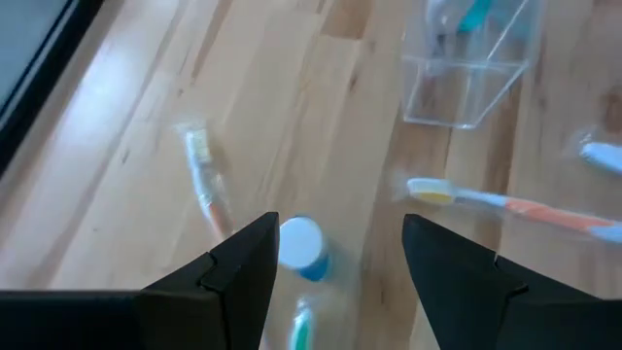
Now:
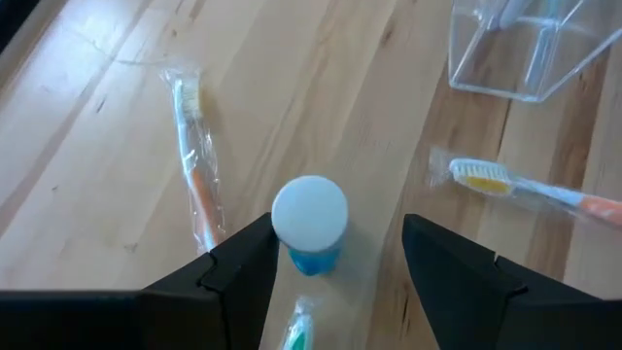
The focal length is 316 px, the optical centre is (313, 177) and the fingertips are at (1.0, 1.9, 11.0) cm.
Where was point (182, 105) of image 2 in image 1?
[194, 153]
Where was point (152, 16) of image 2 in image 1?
[160, 77]
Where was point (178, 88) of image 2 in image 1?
[189, 140]
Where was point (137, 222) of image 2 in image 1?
[167, 249]
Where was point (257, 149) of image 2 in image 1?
[258, 182]
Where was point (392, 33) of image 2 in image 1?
[356, 80]
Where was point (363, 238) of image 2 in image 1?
[346, 248]
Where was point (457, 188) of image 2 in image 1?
[413, 201]
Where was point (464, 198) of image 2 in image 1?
[420, 208]
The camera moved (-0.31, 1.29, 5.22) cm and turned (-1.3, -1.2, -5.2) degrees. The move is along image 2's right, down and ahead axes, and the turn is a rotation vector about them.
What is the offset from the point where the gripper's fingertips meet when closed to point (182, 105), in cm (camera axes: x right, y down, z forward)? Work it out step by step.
Same point in image 1: (194, 153)
Lens distortion: small
Corrected for the turn = (194, 153) rotated by (1.3, 1.2, 5.2) degrees = (204, 136)
Parallax in y = 136 - 105 = 31 px
Pixels from centre = 136 - 177 = -41 px
Depth = (focal length × move down - pixels from centre × move ahead) / parallax = (316 × 1.29 - (-41) × 5.22) / 31 = (407.64 - (-214.02)) / 31 = 621.66 / 31 = 20.1 cm
Right of the camera = (x - centre x) × depth / focal length = (182 - 313) × 20.1 / 316 = -8.3 cm
Down from the camera = (y - centre y) × depth / focal length = (105 - 177) × 20.1 / 316 = -4.6 cm
Offset = (right, down, depth) - fingertips = (-8.3, -4.6, 20.1) - (1.0, 1.9, 11.0) = (-9.3, -6.5, 9.1) cm
Is that point where the fingertips would close? no
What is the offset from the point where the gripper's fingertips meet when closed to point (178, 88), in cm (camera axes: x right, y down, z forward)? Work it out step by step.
Same point in image 1: (189, 140)
Lens distortion: small
Corrected for the turn = (189, 140) rotated by (1.3, 1.2, 5.2) degrees = (200, 122)
Parallax in y = 122 - 88 = 34 px
Pixels from centre = 122 - 177 = -55 px
Depth = (focal length × move down - pixels from centre × move ahead) / parallax = (316 × 1.29 - (-55) × 5.22) / 34 = (407.64 - (-287.1)) / 34 = 694.74 / 34 = 20.4 cm
Right of the camera = (x - centre x) × depth / focal length = (178 - 313) × 20.4 / 316 = -8.7 cm
Down from the camera = (y - centre y) × depth / focal length = (88 - 177) × 20.4 / 316 = -5.7 cm
Offset = (right, down, depth) - fingertips = (-8.7, -5.7, 20.4) - (1.0, 1.9, 11.0) = (-9.7, -7.6, 9.4) cm
Is that point where the fingertips would close? no
